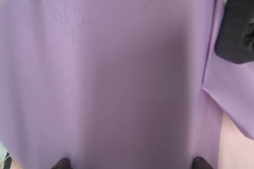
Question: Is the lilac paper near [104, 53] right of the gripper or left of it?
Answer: left

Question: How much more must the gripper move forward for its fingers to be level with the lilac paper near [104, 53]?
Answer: 8 mm

